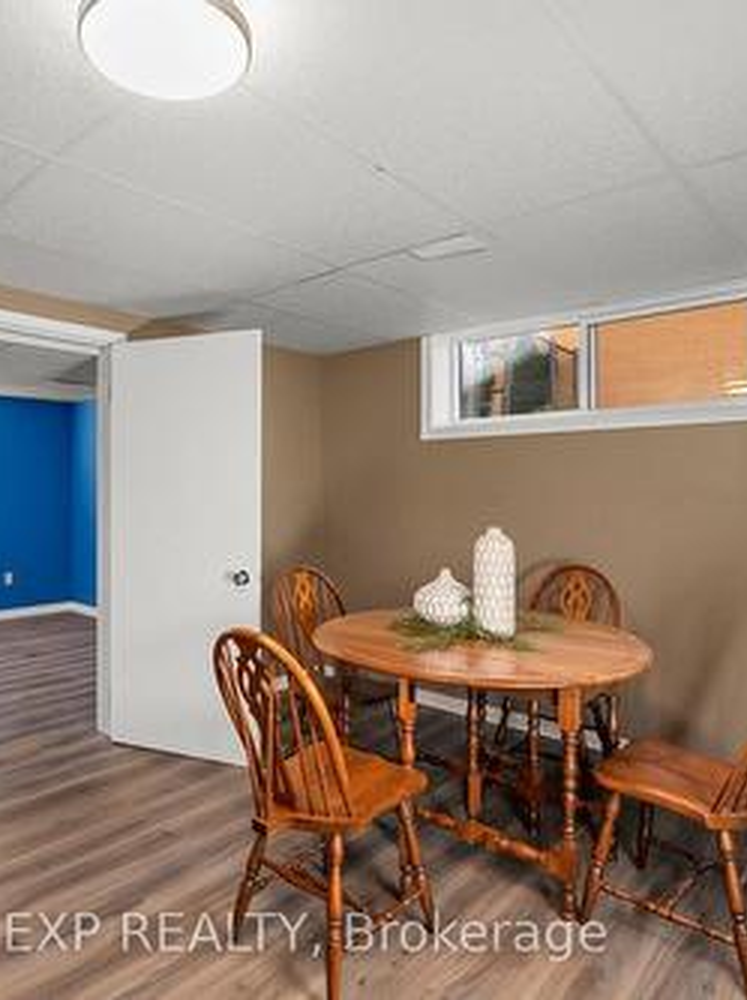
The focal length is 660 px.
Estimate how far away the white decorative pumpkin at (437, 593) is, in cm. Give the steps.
Opposite edges: (443, 566), (443, 627)
Actual size ≈ 22.8 cm
Apparent size = 627 - 566 = 61 px
Depth = focal length · actual size / apparent size = 660 · 22.8 / 61 = 246.7 cm
